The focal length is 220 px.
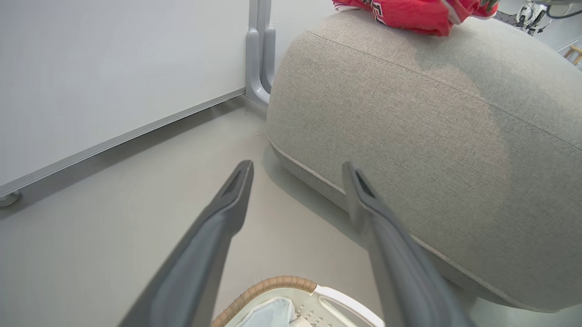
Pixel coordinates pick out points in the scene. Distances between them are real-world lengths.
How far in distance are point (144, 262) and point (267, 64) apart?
577mm

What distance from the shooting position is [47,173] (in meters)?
0.361

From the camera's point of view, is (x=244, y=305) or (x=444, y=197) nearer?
(x=244, y=305)

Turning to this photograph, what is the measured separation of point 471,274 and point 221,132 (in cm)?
59.1

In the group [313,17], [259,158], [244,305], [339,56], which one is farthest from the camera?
[313,17]

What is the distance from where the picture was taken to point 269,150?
0.590 metres

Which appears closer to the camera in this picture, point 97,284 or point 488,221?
point 488,221

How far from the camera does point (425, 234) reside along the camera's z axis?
0.319 m

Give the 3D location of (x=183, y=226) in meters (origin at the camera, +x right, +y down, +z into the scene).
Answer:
(-0.199, 0.129, 0.399)

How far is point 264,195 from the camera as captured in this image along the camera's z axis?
1.587 feet

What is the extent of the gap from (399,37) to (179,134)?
1.735 feet

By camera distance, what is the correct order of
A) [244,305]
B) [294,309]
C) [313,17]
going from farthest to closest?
[313,17] → [294,309] → [244,305]

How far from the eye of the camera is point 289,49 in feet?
1.163

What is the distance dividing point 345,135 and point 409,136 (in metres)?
0.084

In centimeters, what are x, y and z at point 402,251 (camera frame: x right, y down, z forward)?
(3.3, 2.9, 6.5)

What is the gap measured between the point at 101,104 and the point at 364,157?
1.503ft

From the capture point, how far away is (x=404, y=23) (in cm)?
29.4

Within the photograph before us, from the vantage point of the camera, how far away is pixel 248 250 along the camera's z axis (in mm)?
390

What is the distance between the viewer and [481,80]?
0.249 m

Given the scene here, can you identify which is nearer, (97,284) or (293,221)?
(97,284)

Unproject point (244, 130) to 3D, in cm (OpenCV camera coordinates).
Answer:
(-13.4, -7.5, 63.0)

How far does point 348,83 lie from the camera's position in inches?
11.59

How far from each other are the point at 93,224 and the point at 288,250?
1.146 feet
